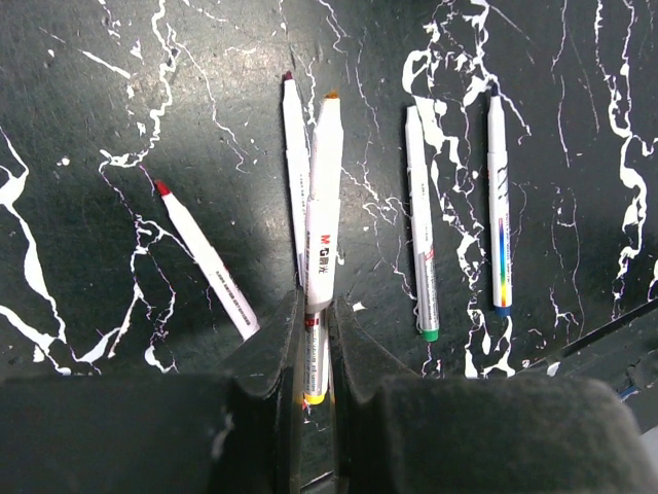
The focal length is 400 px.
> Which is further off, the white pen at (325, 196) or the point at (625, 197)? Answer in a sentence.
Between the white pen at (325, 196) and the point at (625, 197), the greater distance from the camera belongs to the point at (625, 197).
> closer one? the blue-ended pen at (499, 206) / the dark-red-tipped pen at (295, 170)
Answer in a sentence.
Between the blue-ended pen at (499, 206) and the dark-red-tipped pen at (295, 170), the one closer to the camera is the dark-red-tipped pen.
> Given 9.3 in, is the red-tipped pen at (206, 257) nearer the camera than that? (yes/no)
yes
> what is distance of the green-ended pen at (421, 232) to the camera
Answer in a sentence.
The photo places the green-ended pen at (421, 232) at a depth of 8 in.
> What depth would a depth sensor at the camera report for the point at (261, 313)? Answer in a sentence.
The point at (261, 313) is at a depth of 8 in.
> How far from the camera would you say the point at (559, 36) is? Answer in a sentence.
In this image, the depth of the point at (559, 36) is roughly 9 in.
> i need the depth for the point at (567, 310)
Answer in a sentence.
The camera's distance to the point at (567, 310) comes out to 11 in.
